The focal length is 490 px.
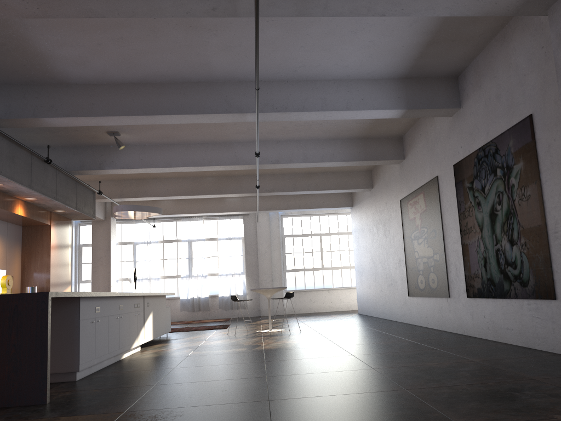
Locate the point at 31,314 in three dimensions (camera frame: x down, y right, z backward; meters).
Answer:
(0.83, -2.38, -4.29)

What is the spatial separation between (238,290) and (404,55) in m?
12.7

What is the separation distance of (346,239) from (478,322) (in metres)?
11.7

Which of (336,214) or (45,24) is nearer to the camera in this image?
(45,24)

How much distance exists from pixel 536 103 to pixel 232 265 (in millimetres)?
13908

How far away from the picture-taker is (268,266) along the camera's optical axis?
18.1 meters

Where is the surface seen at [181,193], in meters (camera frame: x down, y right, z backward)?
(-0.73, -3.14, -12.70)

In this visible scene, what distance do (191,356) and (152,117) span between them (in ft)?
11.5

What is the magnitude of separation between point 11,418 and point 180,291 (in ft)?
47.2

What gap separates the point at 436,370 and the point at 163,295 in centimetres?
691

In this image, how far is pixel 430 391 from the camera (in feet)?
12.5

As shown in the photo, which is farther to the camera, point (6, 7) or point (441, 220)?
point (441, 220)

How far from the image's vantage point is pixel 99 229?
49.5 feet

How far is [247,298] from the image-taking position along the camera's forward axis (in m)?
17.9

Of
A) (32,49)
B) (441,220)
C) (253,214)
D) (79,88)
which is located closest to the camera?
(32,49)

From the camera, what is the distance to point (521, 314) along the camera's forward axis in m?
6.00

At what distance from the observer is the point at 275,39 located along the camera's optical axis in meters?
6.09

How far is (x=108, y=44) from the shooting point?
5.97 m

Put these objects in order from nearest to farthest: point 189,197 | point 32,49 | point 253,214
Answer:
point 32,49 → point 189,197 → point 253,214

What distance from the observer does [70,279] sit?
10.6m

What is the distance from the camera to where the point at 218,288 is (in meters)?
17.7

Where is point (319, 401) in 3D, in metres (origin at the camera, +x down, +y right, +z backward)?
(1.37, 0.14, -3.68)

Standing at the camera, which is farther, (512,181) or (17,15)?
(512,181)
